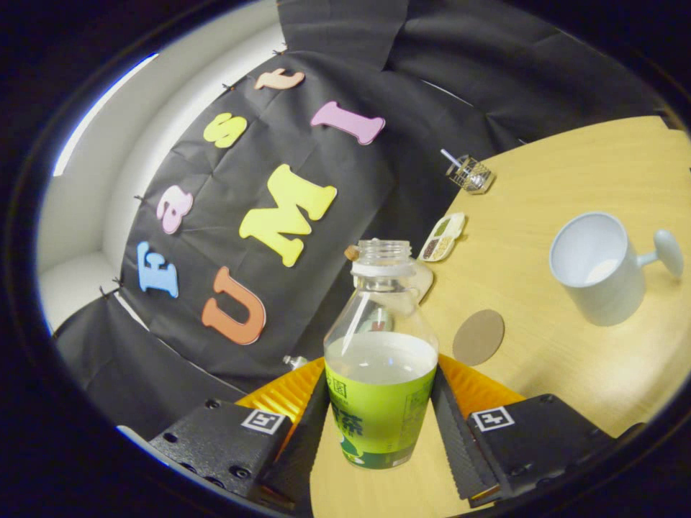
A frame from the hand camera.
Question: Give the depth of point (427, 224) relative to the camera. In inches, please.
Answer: 30.7 inches

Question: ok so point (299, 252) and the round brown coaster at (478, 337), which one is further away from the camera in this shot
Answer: point (299, 252)

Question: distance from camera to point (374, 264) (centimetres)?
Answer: 10.8 centimetres

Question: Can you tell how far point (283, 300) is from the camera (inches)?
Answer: 33.6 inches

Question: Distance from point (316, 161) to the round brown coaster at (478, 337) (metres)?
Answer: 0.823 metres

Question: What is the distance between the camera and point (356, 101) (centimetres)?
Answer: 75.6 centimetres

